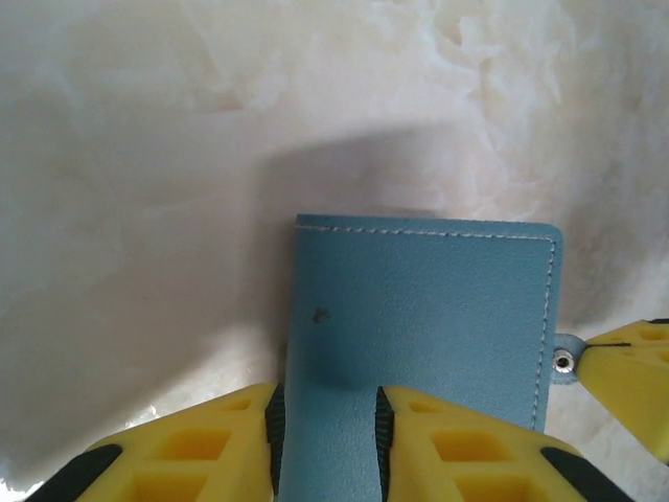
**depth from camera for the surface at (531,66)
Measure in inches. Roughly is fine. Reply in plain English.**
The surface at (531,66) appears at a camera distance of 7 in.

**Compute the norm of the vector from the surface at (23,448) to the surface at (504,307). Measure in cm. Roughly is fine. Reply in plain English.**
Measured point to point, the surface at (23,448) and the surface at (504,307) are 12 cm apart.

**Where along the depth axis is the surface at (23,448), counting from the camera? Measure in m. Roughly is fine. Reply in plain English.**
Measured from the camera, the surface at (23,448) is 0.09 m away.

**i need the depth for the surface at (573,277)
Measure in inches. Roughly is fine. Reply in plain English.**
The surface at (573,277) sits 8 in from the camera.

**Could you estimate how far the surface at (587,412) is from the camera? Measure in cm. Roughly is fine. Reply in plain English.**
Looking through the camera, the surface at (587,412) is about 24 cm away.

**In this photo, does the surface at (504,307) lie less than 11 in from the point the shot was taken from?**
yes

